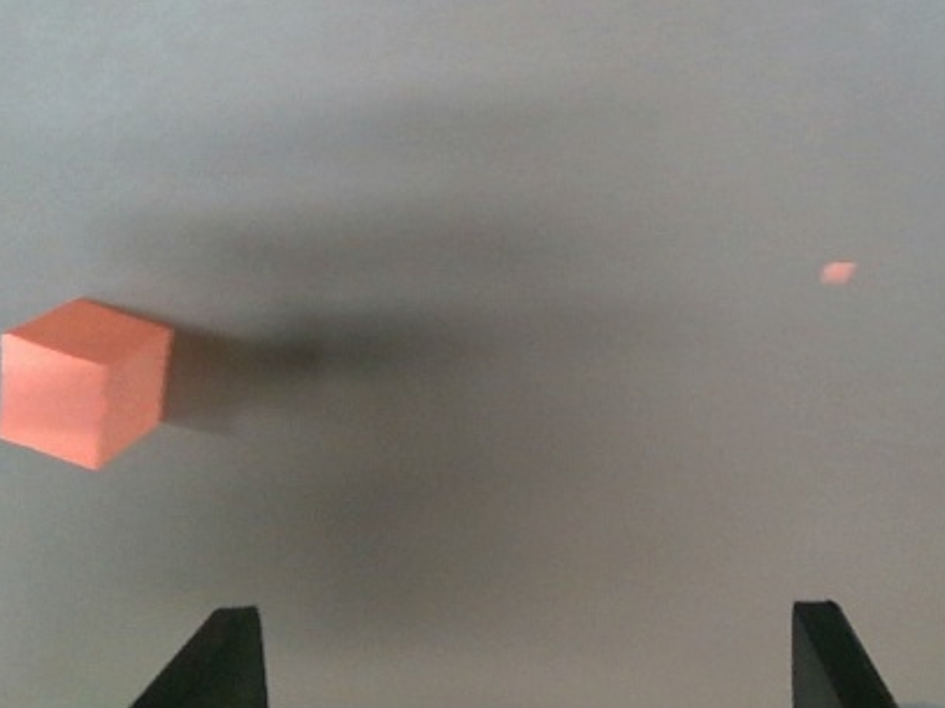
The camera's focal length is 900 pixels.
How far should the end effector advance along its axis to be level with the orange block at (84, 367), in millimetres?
282 millimetres.
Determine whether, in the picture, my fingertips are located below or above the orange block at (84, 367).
Below.
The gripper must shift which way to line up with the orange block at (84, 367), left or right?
Left.
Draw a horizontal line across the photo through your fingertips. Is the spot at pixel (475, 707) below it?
Yes.
